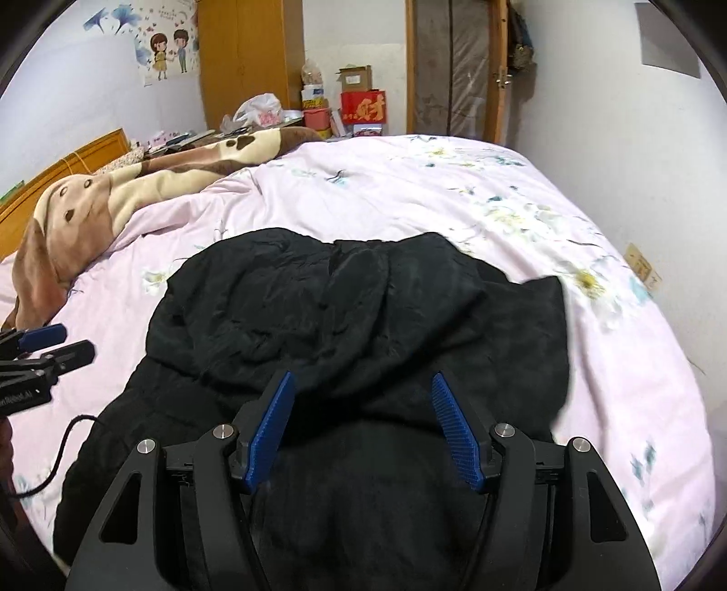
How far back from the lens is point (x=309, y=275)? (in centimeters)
27.6 cm.
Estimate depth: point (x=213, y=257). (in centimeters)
Around 30.1 cm.
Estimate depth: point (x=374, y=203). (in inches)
Maybe 21.5 in.
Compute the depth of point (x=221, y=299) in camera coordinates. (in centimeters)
25.7 cm or so.
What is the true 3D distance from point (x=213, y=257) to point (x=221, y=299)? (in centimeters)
It comes to 7.7 cm.
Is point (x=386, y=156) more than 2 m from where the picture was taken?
no
